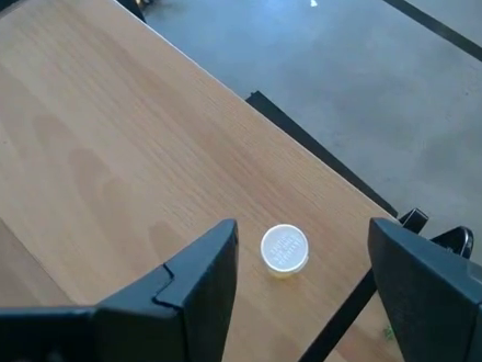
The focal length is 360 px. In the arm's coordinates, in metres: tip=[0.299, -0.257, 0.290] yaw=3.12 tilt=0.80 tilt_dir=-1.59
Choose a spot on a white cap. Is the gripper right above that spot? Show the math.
White cap: pixel (284, 241)
Spot straight below the gripper: (290, 292)
Gap right in the picture ≈ -0.005 m
Gap up in the picture ≈ 0.019 m
Picture right, in the arm's axes = (cos(yaw), sin(yaw)) = (cos(3.12), sin(3.12)) = (-1.000, 0.022)
Picture up, in the arm's axes = (-sin(yaw), cos(yaw)) = (-0.022, -1.000)
Move = gap right × picture right + gap up × picture up = -0.005 × (-1.000, 0.022) + 0.019 × (-0.022, -1.000) = (0.005, -0.019) m
New position = tip + move = (0.299, -0.257) + (0.005, -0.019) = (0.304, -0.276) m
Distance to move = √(0.005² + (-0.019)²) = 0.01965 m
Lined up (within 0.02 m)? 0.01965 < 0.02, so yes
